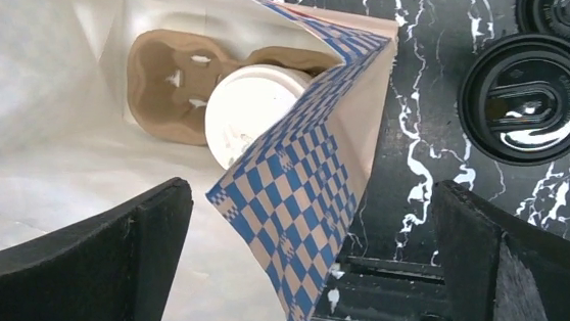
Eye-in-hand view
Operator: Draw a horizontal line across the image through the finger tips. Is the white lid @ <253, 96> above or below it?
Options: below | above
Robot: above
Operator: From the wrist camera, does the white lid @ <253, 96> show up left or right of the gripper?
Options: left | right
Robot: left
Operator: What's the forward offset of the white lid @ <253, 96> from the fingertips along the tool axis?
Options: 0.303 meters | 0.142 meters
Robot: 0.142 meters
